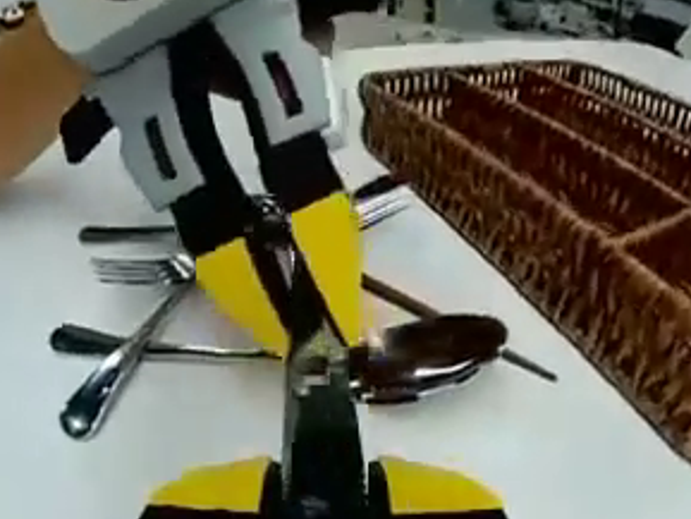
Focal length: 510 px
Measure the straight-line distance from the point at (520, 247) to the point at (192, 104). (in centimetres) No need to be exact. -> 16 cm.
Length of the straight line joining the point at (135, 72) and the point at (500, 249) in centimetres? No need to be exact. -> 19 cm.
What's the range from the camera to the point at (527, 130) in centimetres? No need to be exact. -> 32 cm.
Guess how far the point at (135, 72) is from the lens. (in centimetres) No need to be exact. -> 17 cm.
